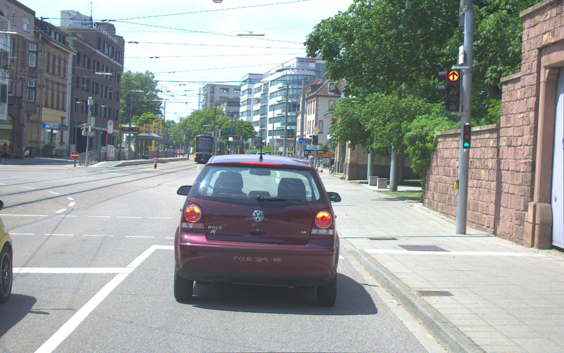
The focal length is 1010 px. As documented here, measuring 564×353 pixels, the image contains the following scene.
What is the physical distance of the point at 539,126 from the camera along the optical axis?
16.6 meters

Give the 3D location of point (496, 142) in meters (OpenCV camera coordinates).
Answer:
(4.33, -0.61, 20.17)

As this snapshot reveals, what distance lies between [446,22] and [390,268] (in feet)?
64.0

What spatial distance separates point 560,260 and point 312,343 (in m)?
7.48

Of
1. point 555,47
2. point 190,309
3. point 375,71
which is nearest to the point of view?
point 190,309

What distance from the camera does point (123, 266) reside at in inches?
490

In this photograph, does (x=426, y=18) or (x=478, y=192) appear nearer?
(x=478, y=192)

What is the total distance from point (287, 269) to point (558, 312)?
8.17 feet

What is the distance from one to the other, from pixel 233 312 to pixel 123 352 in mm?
2099

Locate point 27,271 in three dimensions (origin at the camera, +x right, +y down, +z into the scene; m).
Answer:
(-2.98, 1.16, 11.87)

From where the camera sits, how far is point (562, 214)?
1602 cm

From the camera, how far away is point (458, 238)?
18467 mm

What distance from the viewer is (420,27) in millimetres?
28216

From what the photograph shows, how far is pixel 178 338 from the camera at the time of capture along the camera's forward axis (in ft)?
26.8

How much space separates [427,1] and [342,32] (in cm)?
341

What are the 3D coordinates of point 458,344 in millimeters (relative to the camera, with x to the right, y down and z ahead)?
(1389, 1331, 7851)

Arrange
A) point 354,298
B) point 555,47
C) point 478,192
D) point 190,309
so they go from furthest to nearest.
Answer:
point 478,192, point 555,47, point 354,298, point 190,309

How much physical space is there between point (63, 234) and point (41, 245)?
163 centimetres

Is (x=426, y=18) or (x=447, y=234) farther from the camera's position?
(x=426, y=18)

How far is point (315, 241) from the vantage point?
9.47 meters

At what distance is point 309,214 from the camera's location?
957 cm

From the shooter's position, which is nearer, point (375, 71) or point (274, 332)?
point (274, 332)

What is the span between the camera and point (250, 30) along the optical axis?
6276cm
